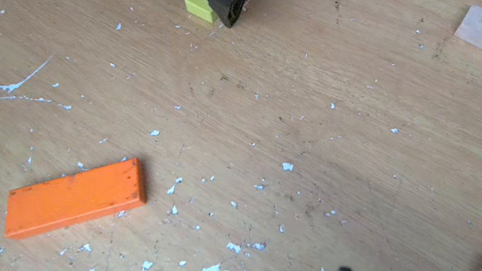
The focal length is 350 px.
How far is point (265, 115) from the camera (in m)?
0.269
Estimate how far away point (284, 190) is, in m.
0.242
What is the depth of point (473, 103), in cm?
26.5
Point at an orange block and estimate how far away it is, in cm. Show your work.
Location: (74, 199)
Edges: (6, 217), (145, 180)
Size in pixels = sqrt((145 - 6)^2 + (217 - 180)^2) = 144 px
Actual size ≈ 9.4 cm
Distance from the camera = focal length * actual size / size in pixels = 350 * 9.4 / 144 = 22.8 cm
